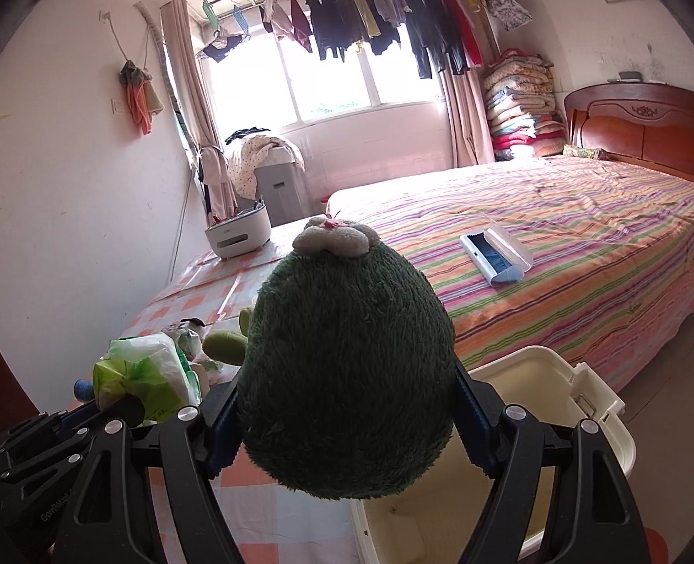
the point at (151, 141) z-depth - 41.3 in
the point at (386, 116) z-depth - 95.1 in
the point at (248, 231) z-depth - 31.8 in
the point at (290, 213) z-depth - 85.2 in
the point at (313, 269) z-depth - 3.4 in
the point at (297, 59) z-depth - 82.1 in
